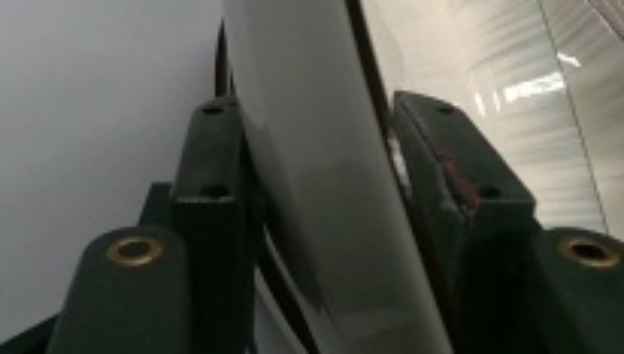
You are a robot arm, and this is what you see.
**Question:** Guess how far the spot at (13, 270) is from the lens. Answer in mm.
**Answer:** Approximately 141 mm.

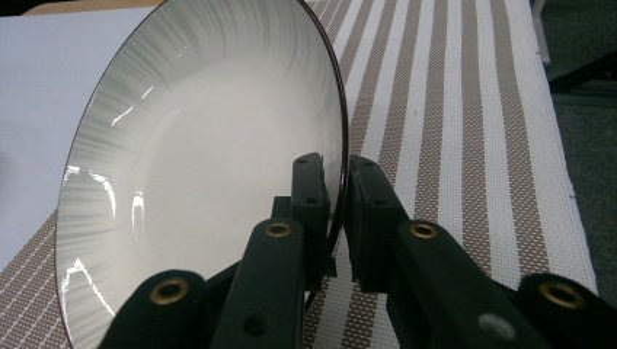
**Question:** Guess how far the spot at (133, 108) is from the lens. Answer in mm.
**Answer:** Approximately 182 mm.

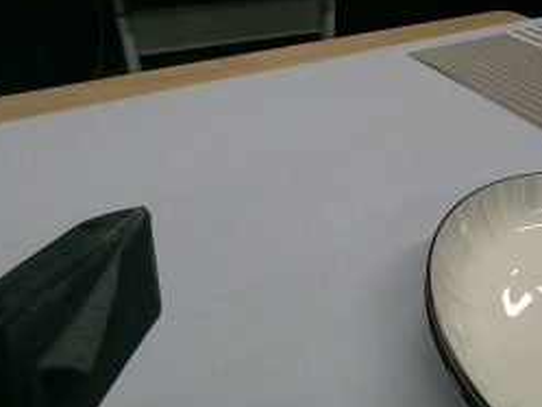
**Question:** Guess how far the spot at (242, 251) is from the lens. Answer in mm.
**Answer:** Approximately 268 mm.

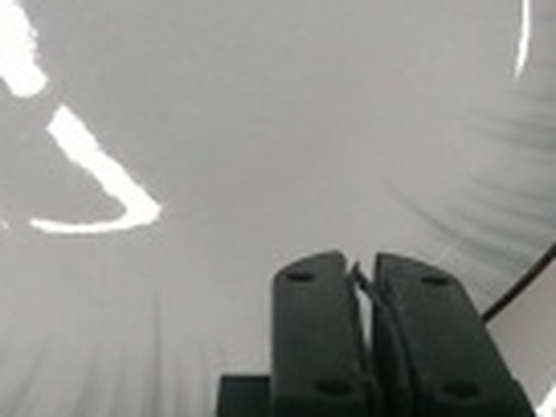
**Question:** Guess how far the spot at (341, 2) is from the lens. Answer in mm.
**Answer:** Approximately 177 mm.

